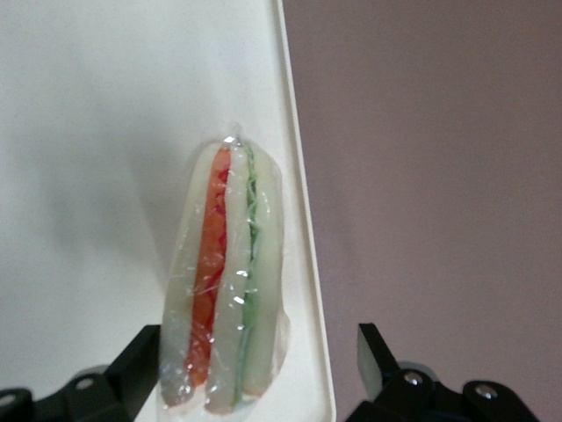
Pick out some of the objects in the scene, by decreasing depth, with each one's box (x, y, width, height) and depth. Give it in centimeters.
1. white tray: [0, 0, 335, 422], 21.3 cm
2. plastic wrapped sandwich: [160, 137, 124, 277], 14.4 cm

